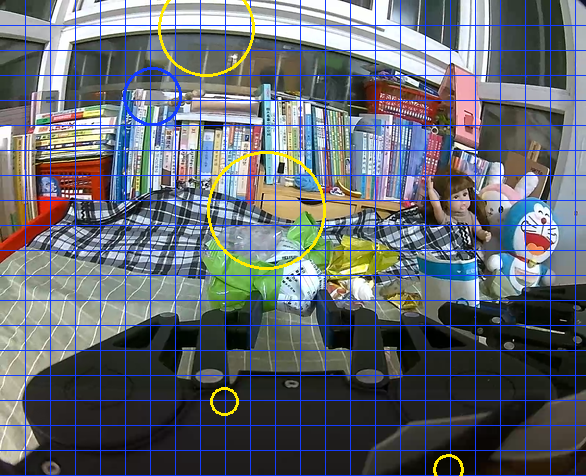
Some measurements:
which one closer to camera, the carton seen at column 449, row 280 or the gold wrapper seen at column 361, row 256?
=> the carton
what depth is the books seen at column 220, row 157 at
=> approximately 61.4 centimetres
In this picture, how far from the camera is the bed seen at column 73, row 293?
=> approximately 27.9 centimetres
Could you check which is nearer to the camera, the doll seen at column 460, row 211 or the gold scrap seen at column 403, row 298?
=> the gold scrap
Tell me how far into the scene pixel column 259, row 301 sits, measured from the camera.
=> approximately 13.5 centimetres
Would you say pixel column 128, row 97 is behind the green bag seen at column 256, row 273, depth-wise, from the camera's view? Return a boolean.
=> true
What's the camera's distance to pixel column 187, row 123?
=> approximately 55.9 centimetres
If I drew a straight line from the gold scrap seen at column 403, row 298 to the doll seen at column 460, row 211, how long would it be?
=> approximately 35.0 centimetres
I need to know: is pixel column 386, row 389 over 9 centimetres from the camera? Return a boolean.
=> false
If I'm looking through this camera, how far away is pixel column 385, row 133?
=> approximately 63.2 centimetres
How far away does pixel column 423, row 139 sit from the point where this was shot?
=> approximately 66.7 centimetres
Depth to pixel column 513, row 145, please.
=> approximately 64.5 centimetres
